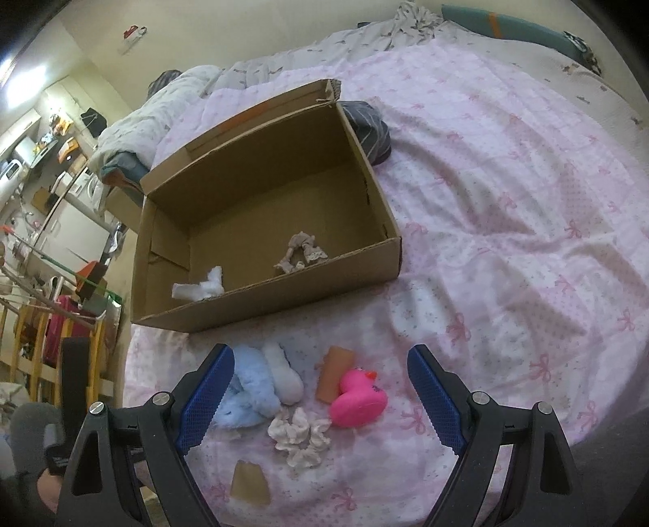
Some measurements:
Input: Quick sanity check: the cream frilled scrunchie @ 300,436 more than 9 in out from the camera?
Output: No
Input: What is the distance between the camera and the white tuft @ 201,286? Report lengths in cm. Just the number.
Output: 29.1
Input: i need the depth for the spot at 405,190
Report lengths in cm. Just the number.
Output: 29.0
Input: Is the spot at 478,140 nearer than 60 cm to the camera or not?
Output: Yes
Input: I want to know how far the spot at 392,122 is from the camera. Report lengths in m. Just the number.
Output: 0.347
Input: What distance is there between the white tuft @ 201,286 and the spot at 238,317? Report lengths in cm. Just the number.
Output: 7.7
